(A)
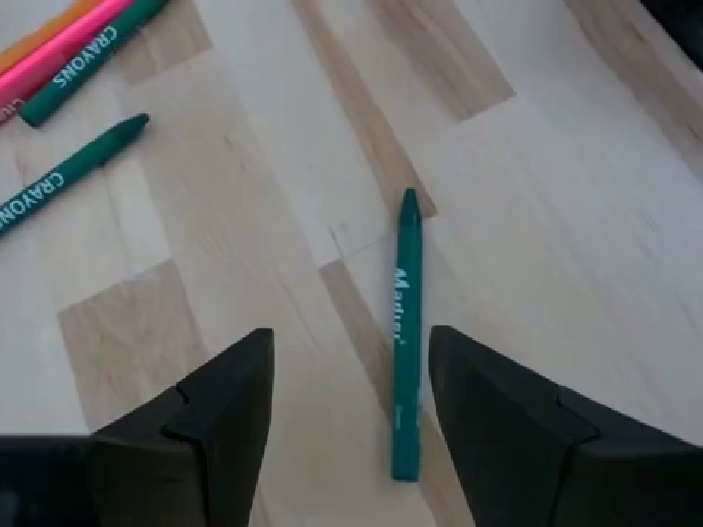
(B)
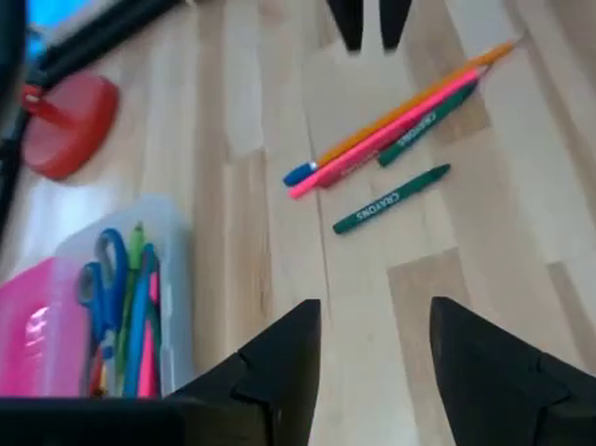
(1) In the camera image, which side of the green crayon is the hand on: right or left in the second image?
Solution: left
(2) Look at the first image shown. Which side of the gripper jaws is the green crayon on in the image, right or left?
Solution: left
